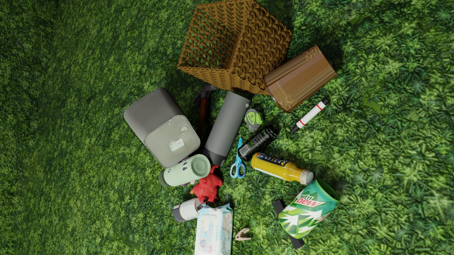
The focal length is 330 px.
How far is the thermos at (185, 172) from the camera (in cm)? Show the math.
Edges: (160, 183), (209, 162)
True size parallel to the image plane ≈ 18.1 cm
Size in the image = √((209 − 160)² + (183 − 162)²) = 53 px
Depth = focal length × true size / size in the image = 330 × 18.1 / 53 = 112.7 cm
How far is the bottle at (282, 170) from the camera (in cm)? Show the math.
Edges: (251, 159), (313, 178)
True size parallel to the image plane ≈ 18.3 cm
Size in the image = √((313 − 251)² + (178 − 159)²) = 65 px
Depth = focal length × true size / size in the image = 330 × 18.3 / 65 = 92.9 cm
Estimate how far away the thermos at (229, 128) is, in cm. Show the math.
Edges: (239, 95), (210, 162)
True size parallel to the image plane ≈ 24.2 cm
Size in the image = √((239 − 210)² + (162 − 95)²) = 73 px
Depth = focal length × true size / size in the image = 330 × 24.2 / 73 = 109.4 cm
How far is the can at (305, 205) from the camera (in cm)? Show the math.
Edges: (330, 186), (285, 231)
True size parallel to the image plane ≈ 15.9 cm
Size in the image = √((330 − 285)² + (231 − 186)²) = 64 px
Depth = focal length × true size / size in the image = 330 × 15.9 / 64 = 82.0 cm
